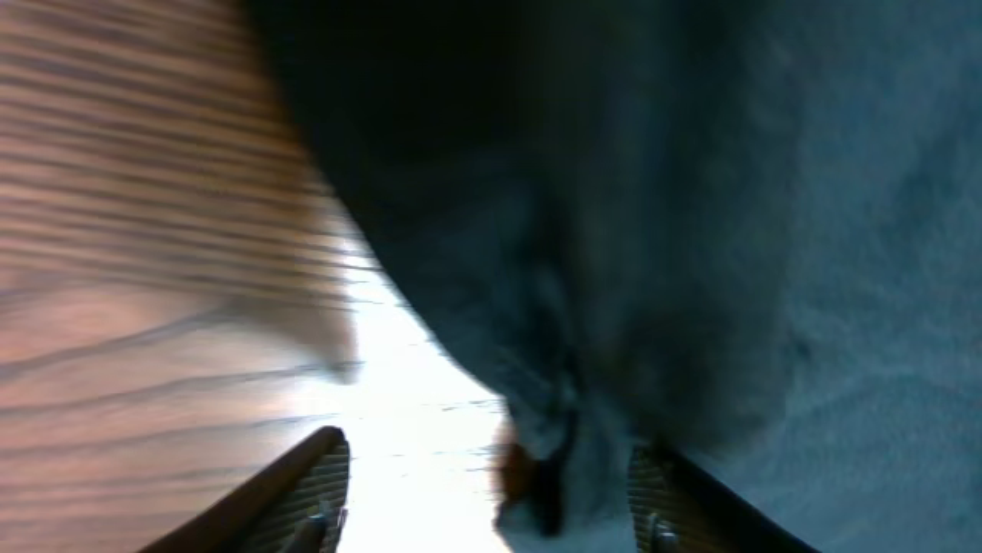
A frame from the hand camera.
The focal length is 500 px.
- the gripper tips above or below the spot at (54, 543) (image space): Above.
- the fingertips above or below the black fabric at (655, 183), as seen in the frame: Below.
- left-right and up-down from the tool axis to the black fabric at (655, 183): 3.0 cm right / 4.8 cm up.
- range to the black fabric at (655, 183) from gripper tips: 5.9 cm.
